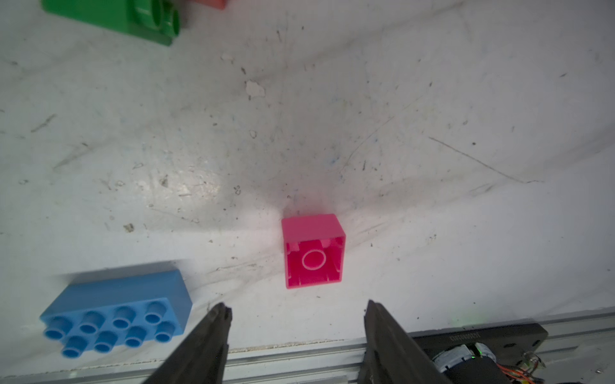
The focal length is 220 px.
### If the pink lego cube at (312, 252) drifted to the right in the image and the blue lego brick at (117, 305) didn't move, would the two get closer horizontally?
no

### If the gripper moved sideways into the blue lego brick at (117, 305), which side of the gripper, right or left, would trail behind the contact, as the camera sees it?
right

